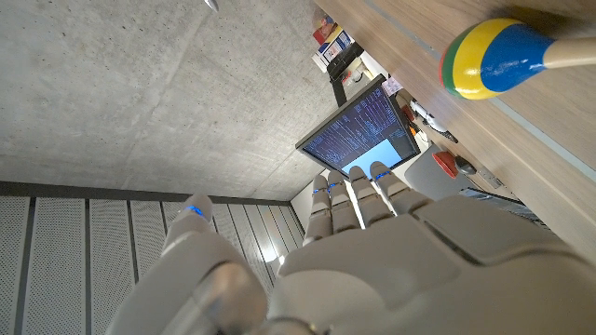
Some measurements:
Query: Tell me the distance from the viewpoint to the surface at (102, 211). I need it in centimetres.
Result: 126.8 centimetres
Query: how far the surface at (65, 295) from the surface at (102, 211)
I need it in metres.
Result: 0.454 metres
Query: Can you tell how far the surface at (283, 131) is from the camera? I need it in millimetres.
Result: 1789 millimetres
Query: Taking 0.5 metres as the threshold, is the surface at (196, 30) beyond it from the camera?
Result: yes
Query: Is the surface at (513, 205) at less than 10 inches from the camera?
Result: no
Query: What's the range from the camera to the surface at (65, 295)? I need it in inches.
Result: 37.8 inches
